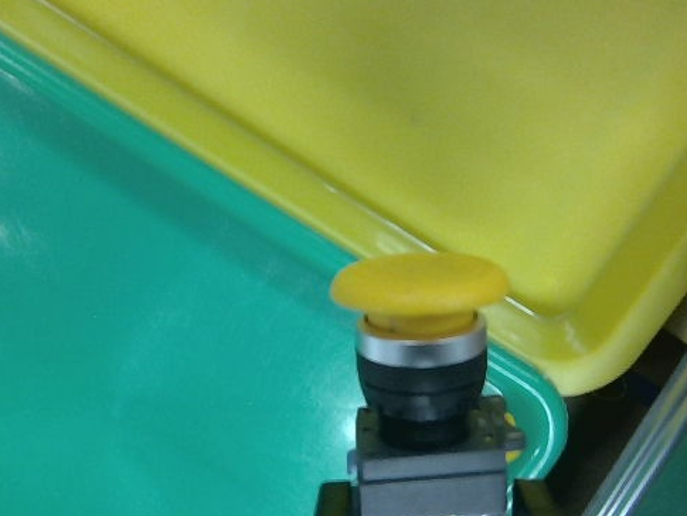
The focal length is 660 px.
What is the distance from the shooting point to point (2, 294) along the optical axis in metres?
0.308

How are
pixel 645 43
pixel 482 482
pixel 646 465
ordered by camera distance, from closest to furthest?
pixel 482 482 → pixel 646 465 → pixel 645 43

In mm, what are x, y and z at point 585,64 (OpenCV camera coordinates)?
(96, -77, 260)

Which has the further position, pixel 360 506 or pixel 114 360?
pixel 114 360

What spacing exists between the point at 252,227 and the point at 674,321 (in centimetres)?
16.7

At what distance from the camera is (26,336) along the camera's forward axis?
0.310m

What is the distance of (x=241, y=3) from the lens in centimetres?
27.5

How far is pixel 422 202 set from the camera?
0.277 m

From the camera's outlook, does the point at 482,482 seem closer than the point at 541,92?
Yes

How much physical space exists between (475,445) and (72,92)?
0.205m

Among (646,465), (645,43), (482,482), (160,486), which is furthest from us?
(160,486)

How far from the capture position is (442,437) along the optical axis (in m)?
0.137

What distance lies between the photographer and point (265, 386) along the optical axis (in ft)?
0.973

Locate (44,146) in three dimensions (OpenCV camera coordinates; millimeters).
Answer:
(-128, -47, 292)

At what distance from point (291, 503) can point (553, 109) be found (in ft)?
0.688

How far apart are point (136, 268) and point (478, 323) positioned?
0.647 feet

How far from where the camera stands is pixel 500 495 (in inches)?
5.26

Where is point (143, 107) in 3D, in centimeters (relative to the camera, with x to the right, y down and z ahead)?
(-7.6, -5.8, 26.1)

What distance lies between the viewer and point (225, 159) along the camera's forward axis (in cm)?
26.0

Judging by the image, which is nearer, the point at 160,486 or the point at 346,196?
the point at 346,196

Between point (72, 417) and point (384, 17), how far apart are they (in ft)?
0.746

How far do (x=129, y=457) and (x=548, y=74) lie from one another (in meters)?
0.253

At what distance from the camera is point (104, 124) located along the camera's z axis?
25.8 cm
